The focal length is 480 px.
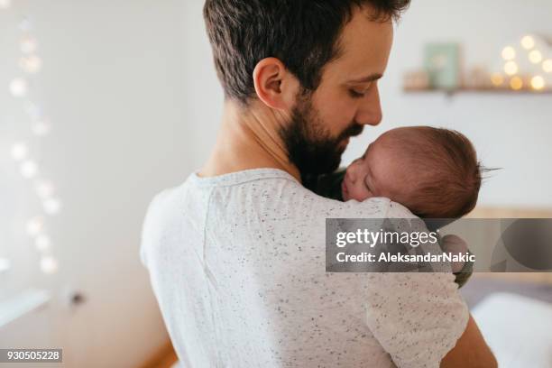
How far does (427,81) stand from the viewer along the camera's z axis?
2.17 m

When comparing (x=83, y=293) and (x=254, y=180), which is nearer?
(x=254, y=180)

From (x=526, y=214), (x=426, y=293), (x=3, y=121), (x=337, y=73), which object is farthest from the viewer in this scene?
(x=526, y=214)

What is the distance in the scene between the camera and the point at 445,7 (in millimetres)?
2115

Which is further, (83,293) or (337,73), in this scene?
(83,293)

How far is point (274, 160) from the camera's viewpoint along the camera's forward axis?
2.43ft

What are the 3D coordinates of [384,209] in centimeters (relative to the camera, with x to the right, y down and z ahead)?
(13, 3, 58)

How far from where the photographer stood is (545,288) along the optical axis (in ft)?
5.60

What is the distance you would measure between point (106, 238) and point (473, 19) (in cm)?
184

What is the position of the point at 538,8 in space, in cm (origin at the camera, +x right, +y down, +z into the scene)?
(106, -71, 196)

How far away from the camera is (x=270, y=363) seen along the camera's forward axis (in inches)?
25.0

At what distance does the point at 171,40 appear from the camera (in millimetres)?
2451

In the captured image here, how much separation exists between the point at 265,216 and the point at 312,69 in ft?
0.72

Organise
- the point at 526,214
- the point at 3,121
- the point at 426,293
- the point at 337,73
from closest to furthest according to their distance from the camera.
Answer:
the point at 426,293, the point at 337,73, the point at 3,121, the point at 526,214

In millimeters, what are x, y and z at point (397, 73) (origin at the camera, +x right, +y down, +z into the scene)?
(559, -510, 2229)

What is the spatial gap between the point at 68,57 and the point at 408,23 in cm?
143

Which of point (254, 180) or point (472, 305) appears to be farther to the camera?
point (472, 305)

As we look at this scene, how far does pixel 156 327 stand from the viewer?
244 centimetres

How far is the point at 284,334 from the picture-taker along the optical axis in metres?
0.61

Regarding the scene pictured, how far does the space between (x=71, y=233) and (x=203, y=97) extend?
1.07 m

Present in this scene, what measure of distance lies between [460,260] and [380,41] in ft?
1.14

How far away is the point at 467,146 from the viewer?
0.75 m

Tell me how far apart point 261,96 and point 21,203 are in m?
1.29
